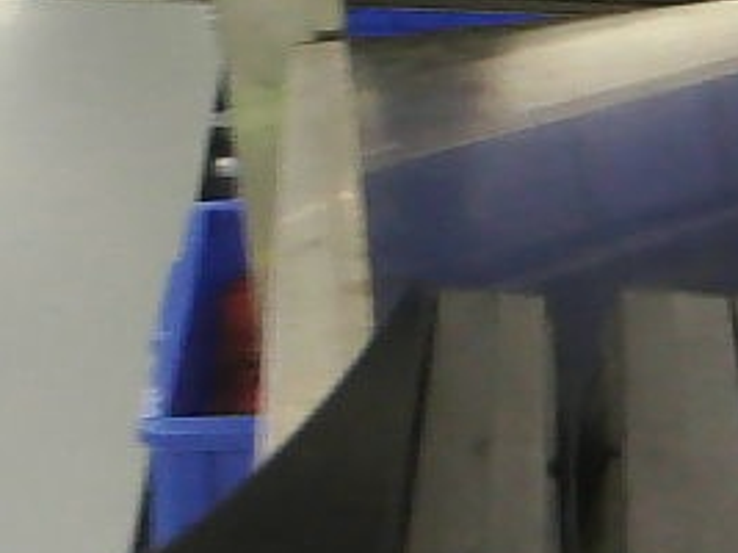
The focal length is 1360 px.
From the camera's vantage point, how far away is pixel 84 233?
2.174 meters

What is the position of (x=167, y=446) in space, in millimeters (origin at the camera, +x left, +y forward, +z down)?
(149, 1084, 124)

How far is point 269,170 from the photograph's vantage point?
0.709 meters

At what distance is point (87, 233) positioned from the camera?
7.129 ft

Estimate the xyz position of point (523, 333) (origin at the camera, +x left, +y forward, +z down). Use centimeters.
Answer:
(-1.2, 10.9, 0.5)

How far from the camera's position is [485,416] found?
0.323ft

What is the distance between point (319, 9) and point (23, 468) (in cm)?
108.1

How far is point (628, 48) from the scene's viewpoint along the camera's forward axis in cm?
64.8

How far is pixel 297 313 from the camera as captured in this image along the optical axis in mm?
452

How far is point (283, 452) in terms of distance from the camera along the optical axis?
97 millimetres

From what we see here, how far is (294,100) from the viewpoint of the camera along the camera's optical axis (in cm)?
61.8

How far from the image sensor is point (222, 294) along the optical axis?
105.5 cm

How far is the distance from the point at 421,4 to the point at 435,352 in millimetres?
622

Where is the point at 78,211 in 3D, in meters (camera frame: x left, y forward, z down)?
(0.454, 2.237, -0.107)
